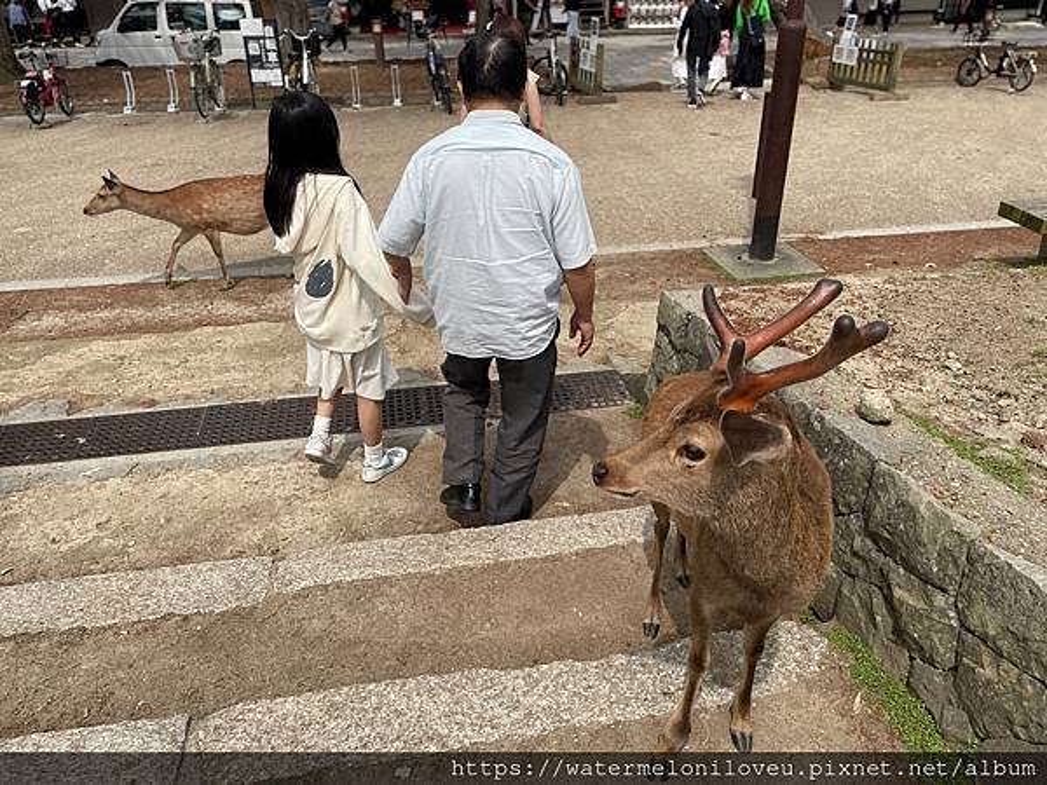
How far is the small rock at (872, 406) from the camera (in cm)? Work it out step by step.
Opposite edges: (855, 406), (894, 406)
Actual size ≈ 14.1 cm
Apparent size = 894 − 855 = 39 px
Focal length ≈ 800 px
Distance = focal length × actual size ÷ apparent size = 800 × 14.1 ÷ 39 = 289.2 cm
